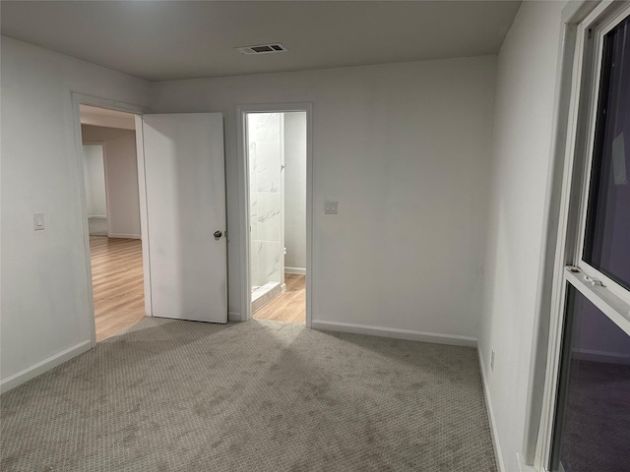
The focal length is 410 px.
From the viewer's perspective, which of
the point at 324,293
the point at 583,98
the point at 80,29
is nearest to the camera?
the point at 583,98

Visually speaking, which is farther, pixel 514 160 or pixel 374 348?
pixel 374 348

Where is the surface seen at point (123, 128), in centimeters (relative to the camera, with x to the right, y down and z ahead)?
(-382, -215, 827)

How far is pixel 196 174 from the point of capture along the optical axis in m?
3.88

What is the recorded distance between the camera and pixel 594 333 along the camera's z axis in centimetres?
118

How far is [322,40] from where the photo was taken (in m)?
2.71

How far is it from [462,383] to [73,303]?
3017 millimetres

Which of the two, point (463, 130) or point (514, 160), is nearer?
point (514, 160)

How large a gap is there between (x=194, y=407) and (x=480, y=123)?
114 inches

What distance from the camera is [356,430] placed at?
7.80 feet

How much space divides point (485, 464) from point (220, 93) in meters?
3.50

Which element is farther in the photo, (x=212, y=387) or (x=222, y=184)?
(x=222, y=184)

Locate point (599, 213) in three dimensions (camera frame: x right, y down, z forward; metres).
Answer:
(0.81, -0.06, 1.18)

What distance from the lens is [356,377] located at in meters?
3.00

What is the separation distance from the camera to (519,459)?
1640 millimetres

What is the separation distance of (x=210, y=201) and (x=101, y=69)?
138 cm

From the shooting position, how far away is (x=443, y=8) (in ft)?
7.20

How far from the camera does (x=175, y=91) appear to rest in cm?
398

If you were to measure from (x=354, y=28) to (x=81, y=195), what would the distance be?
2433 millimetres

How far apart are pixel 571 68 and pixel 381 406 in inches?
83.1

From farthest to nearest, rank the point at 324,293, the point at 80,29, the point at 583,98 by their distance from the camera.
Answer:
the point at 324,293
the point at 80,29
the point at 583,98

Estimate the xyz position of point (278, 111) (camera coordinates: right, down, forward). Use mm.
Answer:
(-330, -1114, 3709)

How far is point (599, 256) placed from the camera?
117cm
